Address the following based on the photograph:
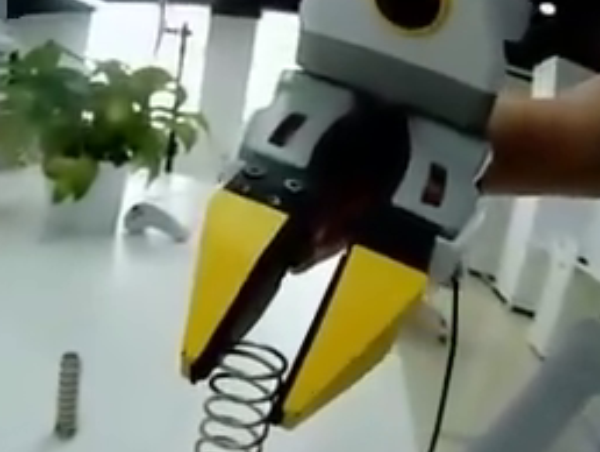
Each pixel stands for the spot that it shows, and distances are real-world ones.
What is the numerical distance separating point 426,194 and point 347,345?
65 millimetres

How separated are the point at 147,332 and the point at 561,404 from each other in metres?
0.370

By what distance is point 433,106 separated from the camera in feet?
0.577

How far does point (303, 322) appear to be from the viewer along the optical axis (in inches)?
22.91

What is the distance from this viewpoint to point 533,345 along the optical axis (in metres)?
3.714

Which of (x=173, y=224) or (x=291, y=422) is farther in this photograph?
(x=173, y=224)

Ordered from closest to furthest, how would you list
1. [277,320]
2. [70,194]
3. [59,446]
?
[59,446] → [277,320] → [70,194]

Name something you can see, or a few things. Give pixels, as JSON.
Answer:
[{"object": "spring", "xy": [233, 443]}]

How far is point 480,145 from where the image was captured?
0.572 feet

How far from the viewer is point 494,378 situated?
2844 millimetres

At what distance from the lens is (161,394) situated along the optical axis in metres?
0.348

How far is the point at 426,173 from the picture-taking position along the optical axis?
15.4cm

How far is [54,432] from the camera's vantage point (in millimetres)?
265

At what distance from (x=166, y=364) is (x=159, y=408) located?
0.239 ft

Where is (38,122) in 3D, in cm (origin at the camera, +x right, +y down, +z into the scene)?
(-40.7, -18.0, 70.1)

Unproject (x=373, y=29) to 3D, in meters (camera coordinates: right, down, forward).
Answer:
(0.029, -0.069, 0.164)

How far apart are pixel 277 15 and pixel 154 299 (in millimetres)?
5102

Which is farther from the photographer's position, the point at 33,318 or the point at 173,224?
the point at 173,224
